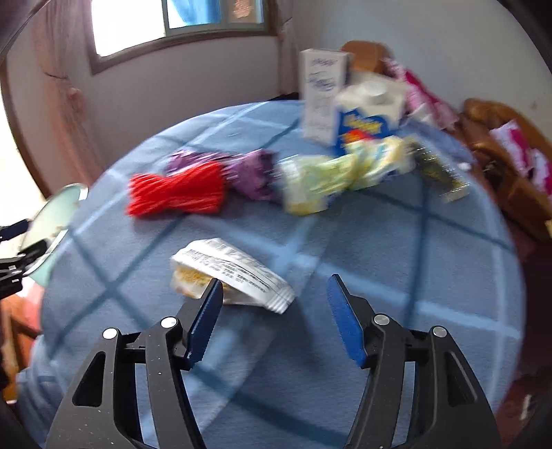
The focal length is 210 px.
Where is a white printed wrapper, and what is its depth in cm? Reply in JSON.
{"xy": [250, 284], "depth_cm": 11.6}
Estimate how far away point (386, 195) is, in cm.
20.1
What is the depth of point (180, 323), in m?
0.073
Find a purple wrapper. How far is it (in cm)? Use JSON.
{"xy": [250, 173], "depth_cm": 18.1}
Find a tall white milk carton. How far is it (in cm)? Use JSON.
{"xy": [324, 69], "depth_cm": 19.9}
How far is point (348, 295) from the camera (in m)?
0.093
